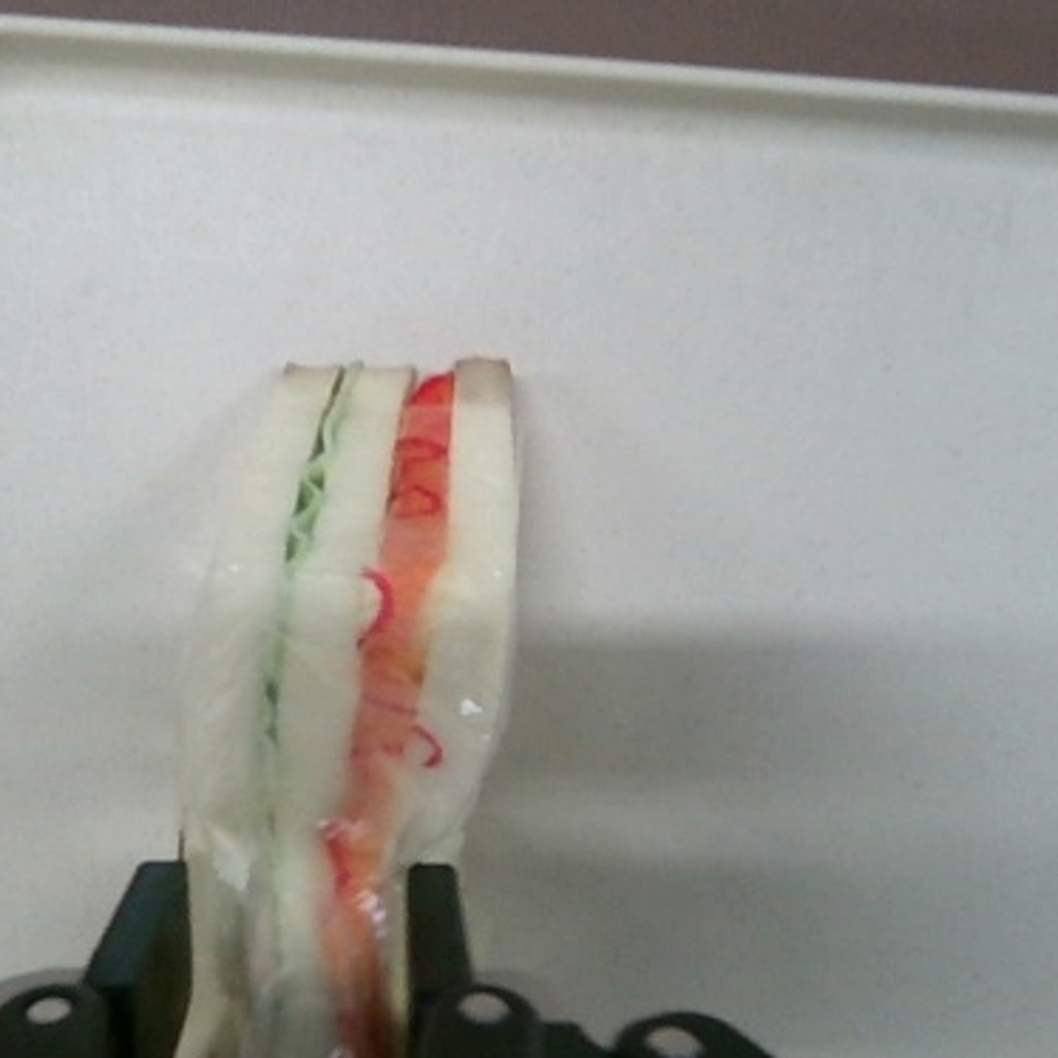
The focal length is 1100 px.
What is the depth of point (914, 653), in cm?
22.6
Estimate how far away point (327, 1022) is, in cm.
14.7
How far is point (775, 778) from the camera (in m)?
0.23
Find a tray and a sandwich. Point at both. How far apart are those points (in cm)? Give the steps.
Tray: pixel (886, 441), depth ≈ 22.2 cm
Sandwich: pixel (361, 622), depth ≈ 15.7 cm
Gap across the image ≈ 11.0 cm
Depth gap = 22.2 − 15.7 = 6.5 cm
Total distance = √(gap across the image² + depth gap²) = √(11.0² + 6.5²) = 12.8 cm
